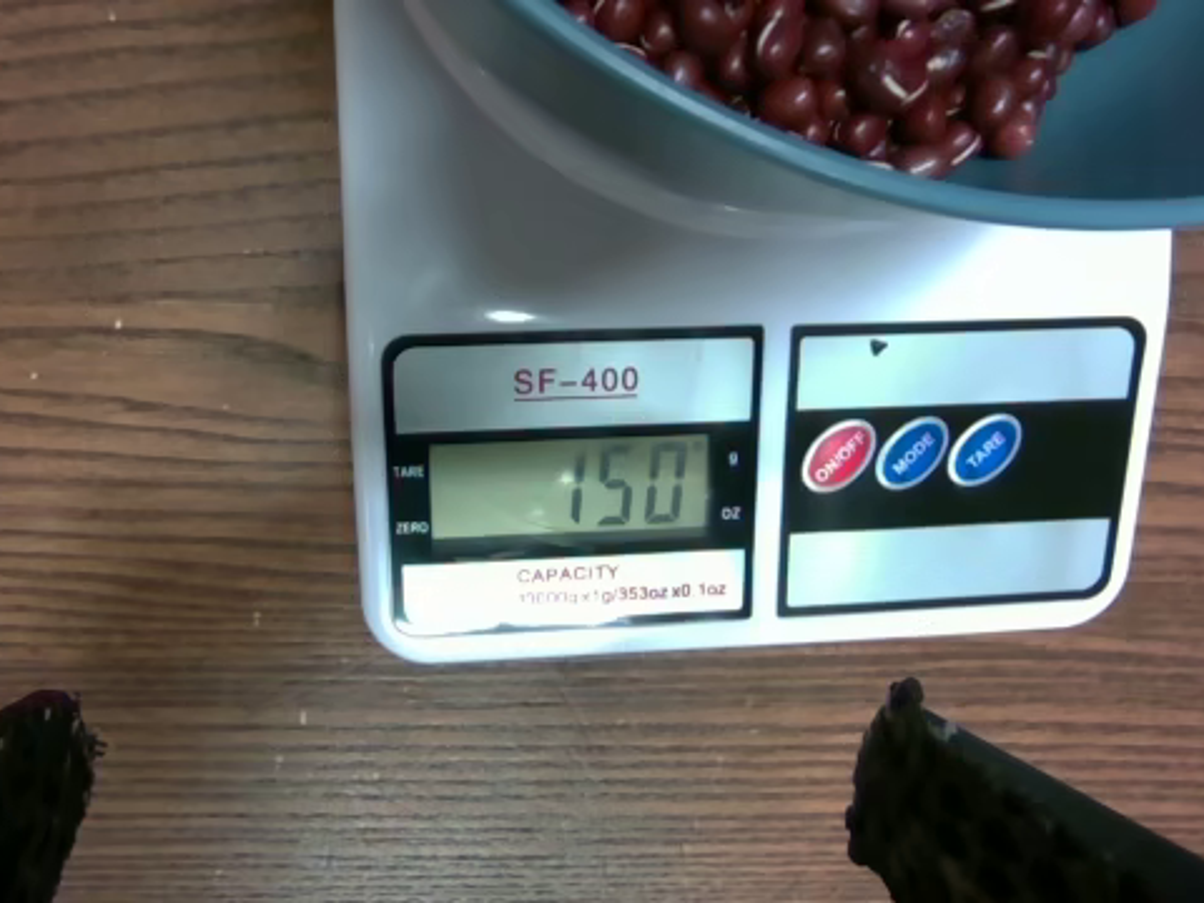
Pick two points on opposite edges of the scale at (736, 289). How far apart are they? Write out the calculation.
True size ≈ 15.3 cm
Edges: (350, 332), (1164, 304)
Size in pixels = √((1164 - 350)² + (332 - 304)²) = 814 px
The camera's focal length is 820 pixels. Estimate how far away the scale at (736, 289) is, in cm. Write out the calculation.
Depth = focal length × true size / size in pixels = 820 × 15.3 / 814 = 15.4 cm
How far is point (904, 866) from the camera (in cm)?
9.0
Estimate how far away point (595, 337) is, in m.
0.146
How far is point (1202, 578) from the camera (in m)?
0.180
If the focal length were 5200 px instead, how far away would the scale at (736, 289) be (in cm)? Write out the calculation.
Depth = focal length × true size / size in pixels = 5200 × 15.3 / 814 = 97.7 cm
